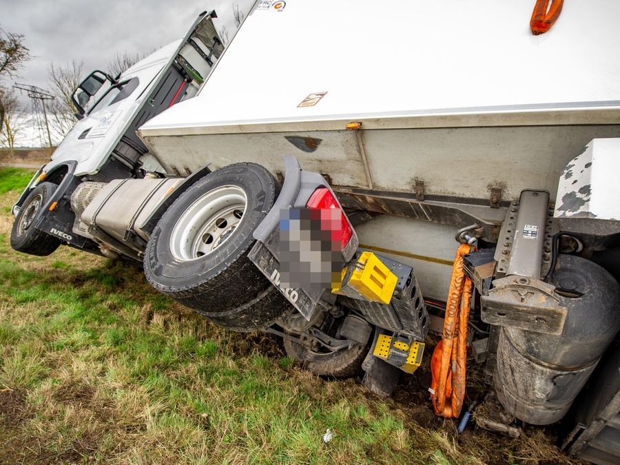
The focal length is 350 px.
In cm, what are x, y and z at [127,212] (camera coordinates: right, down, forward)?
(-149, -16, 291)

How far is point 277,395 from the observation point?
7.61ft

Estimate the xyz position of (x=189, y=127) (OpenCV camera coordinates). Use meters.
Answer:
(-1.01, -0.88, 2.95)

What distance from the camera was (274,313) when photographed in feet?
7.05

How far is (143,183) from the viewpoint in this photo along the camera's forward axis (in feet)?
10.2

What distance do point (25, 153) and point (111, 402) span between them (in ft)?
83.5

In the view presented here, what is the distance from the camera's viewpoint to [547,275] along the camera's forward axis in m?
1.59

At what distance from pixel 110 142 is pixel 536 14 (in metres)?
4.46

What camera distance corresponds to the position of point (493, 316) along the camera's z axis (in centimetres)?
144

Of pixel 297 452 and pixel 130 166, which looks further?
pixel 130 166

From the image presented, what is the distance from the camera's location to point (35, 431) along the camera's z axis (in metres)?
2.11

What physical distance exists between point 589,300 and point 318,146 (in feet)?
5.67

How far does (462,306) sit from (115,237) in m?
3.07

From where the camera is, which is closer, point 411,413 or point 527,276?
point 527,276

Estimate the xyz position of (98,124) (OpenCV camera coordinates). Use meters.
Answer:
(-2.94, -1.51, 4.95)

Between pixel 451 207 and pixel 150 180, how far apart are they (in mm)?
2495

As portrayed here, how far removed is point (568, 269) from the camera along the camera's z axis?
1.63 metres

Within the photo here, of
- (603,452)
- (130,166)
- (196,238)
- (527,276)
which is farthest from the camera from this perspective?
(130,166)

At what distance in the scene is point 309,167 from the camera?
102 inches

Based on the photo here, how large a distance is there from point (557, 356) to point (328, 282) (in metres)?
1.13

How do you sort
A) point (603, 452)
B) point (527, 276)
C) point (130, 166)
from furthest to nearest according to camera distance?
point (130, 166) → point (603, 452) → point (527, 276)

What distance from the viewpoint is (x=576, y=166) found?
144 centimetres

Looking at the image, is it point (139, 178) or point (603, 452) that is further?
point (139, 178)
